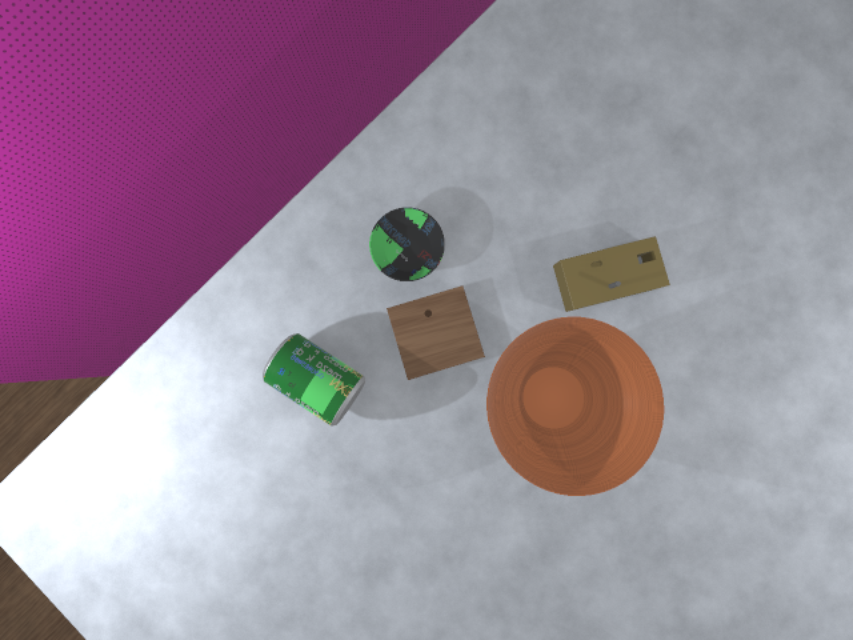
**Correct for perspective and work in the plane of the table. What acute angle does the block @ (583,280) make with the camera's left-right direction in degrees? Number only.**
14

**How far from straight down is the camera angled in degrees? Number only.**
4

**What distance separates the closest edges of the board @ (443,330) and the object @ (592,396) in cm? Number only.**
4.4

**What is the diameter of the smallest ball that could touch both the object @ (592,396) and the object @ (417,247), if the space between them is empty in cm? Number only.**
14.6

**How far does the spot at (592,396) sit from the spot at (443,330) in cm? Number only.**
21.7

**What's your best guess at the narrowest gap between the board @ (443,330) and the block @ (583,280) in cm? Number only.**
12.6

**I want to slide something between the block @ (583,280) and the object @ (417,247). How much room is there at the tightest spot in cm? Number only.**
15.2

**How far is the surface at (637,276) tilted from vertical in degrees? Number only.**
90

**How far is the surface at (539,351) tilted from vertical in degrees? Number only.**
35

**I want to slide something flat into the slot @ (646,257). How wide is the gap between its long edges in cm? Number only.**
1.3

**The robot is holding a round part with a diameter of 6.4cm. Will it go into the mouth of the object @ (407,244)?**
yes

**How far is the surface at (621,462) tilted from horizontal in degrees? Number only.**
62

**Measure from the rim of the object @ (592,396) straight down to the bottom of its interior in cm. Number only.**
9.4

